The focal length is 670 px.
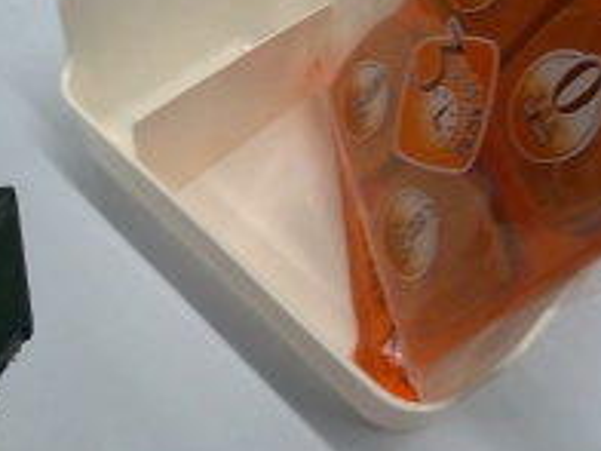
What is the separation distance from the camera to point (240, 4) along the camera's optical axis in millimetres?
365

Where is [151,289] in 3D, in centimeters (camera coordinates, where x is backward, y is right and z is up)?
(-30.6, -6.8, -2.9)

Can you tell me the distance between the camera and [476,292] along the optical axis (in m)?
0.237

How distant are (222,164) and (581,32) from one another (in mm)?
191

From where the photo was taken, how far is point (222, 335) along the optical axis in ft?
0.971

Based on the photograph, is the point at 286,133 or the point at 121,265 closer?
the point at 121,265

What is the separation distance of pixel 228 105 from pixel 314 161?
0.184 feet

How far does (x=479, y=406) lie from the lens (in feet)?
0.938

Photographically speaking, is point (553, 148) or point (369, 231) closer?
point (553, 148)

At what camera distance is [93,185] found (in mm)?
335

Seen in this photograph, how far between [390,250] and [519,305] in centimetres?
6.1

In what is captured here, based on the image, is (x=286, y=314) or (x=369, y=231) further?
(x=369, y=231)

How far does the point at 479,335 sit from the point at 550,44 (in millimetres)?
101

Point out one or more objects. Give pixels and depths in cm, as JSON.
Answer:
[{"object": "bag", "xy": [532, 127], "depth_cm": 21.3}, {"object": "tray", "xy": [164, 35], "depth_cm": 33.9}]

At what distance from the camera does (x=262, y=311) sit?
0.280m

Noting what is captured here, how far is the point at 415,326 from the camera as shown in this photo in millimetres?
262

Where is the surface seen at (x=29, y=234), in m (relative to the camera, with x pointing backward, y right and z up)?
(-0.319, -0.130, -0.004)

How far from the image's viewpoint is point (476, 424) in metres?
0.282
